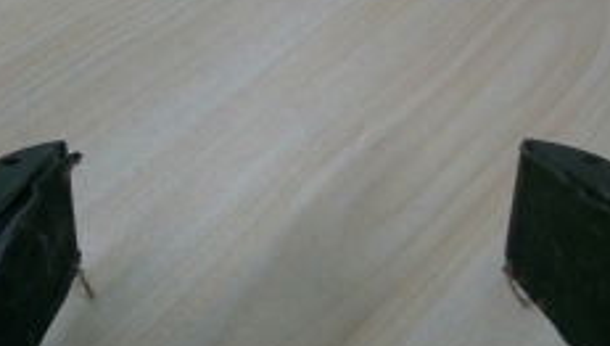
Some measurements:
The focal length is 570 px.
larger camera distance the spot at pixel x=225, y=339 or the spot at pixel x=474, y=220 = The spot at pixel x=474, y=220
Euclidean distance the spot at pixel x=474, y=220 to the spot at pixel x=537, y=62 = 2.3 inches
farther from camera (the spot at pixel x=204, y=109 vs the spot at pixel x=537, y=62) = The spot at pixel x=537, y=62
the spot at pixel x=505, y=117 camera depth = 6.2 inches
